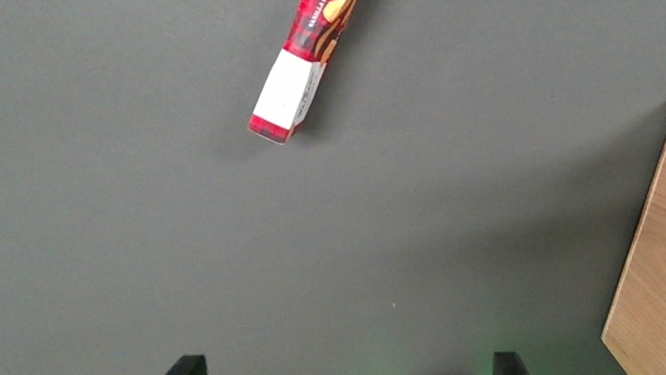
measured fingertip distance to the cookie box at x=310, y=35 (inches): 15
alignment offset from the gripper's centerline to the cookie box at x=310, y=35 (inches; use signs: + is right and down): (-2, -6)
